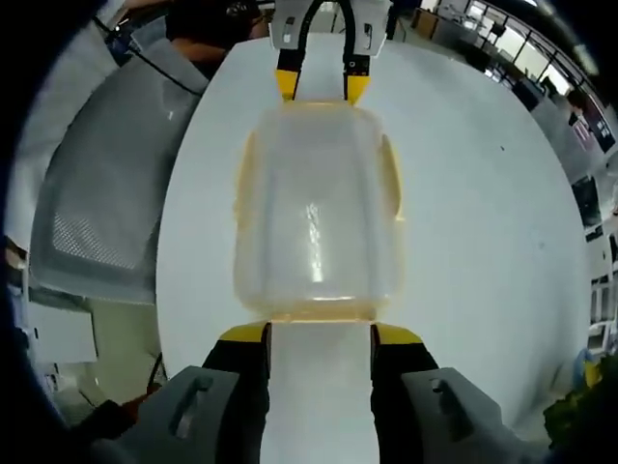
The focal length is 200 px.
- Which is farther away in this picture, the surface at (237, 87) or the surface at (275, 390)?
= surface at (237, 87)
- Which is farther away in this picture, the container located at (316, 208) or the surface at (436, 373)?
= container located at (316, 208)
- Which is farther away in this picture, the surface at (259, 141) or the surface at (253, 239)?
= surface at (259, 141)
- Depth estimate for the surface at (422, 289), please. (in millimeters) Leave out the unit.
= 183
